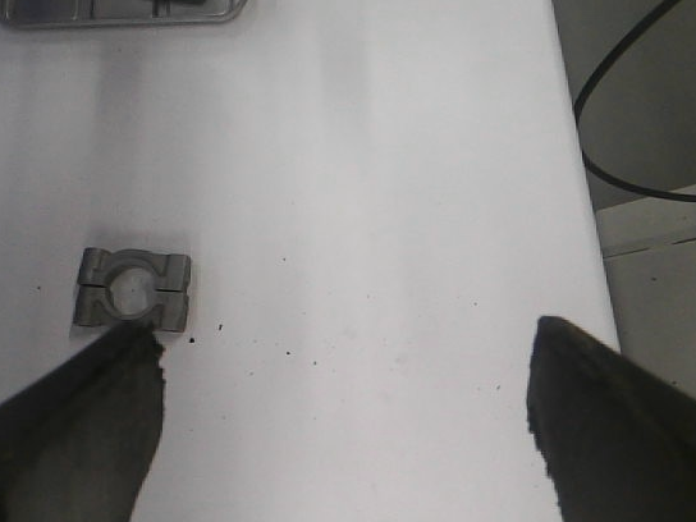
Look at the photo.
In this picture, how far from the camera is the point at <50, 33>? It's 35.8 centimeters away.
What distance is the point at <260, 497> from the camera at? I'd say 30.1 centimeters.
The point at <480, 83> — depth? Estimated at 35.8 centimeters.
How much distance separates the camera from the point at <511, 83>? About 35.9 centimeters from the camera.
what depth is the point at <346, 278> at Roughly 32.7 centimeters.
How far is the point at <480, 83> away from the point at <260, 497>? Roughly 24.8 centimeters in a straight line.
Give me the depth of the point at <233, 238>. Approximately 33.1 centimeters.
